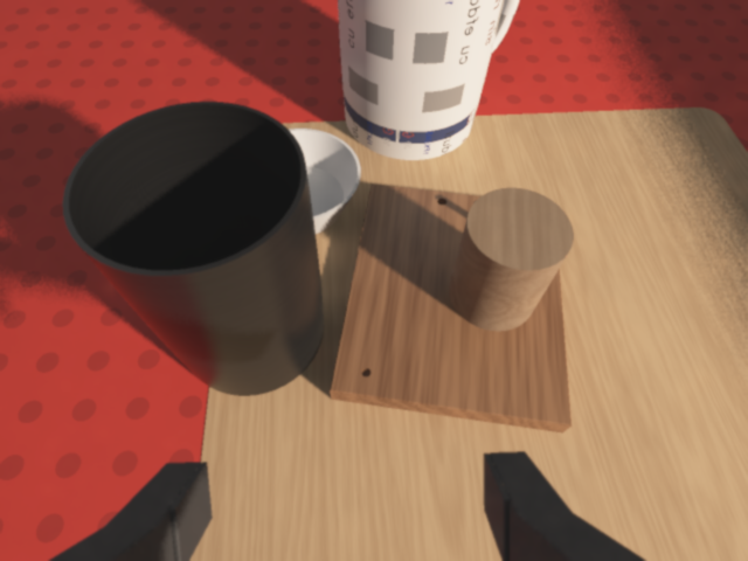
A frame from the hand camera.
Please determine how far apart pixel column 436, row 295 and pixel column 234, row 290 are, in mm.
125 millimetres
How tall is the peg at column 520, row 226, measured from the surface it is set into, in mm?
55 millimetres
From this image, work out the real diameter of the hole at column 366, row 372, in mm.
5 millimetres
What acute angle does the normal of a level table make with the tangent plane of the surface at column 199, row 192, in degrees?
1 deg
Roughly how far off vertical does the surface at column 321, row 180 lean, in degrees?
90 deg
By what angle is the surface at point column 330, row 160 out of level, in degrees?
67 deg
